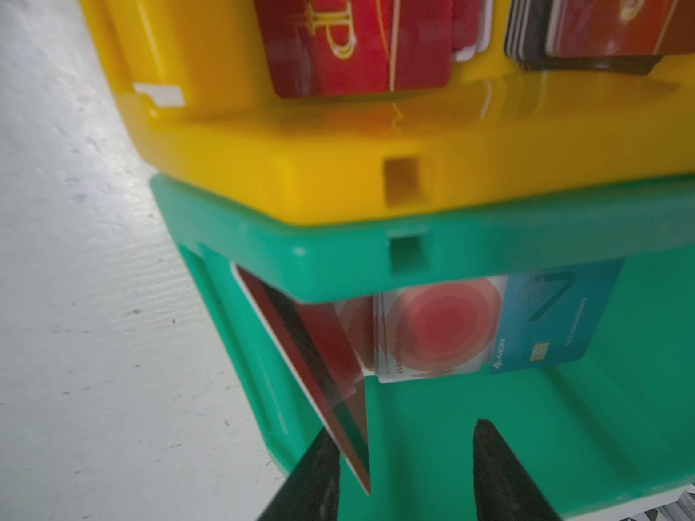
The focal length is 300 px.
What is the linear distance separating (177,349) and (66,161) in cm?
8.1

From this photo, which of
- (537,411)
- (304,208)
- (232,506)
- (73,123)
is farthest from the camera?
(232,506)

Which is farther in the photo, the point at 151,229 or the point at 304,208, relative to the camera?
the point at 151,229

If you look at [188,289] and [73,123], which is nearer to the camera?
[73,123]

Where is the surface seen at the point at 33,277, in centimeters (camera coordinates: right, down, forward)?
(-11.9, 0.6, 13.0)

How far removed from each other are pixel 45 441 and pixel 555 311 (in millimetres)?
258

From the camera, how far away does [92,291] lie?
0.441 feet

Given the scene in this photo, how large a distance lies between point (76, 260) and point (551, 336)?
207 mm

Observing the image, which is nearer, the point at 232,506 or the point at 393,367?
the point at 393,367

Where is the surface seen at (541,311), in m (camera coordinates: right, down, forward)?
(0.090, 0.022, 0.128)

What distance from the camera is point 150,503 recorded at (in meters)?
0.197

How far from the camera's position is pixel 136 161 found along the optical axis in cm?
11.5

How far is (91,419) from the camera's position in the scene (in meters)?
0.163

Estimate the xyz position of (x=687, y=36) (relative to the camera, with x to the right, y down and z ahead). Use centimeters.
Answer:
(10.4, -6.4, 8.2)

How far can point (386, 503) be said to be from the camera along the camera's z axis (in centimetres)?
11.2

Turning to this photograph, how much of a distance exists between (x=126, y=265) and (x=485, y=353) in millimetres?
162

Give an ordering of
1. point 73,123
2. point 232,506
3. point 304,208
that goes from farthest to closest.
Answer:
point 232,506 > point 73,123 > point 304,208

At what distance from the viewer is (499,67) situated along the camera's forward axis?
95 millimetres

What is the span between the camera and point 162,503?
198 mm

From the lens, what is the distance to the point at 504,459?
0.224 feet

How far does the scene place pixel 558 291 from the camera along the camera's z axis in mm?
123

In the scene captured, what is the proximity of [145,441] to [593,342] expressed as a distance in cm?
24.6

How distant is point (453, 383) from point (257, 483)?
15.0cm
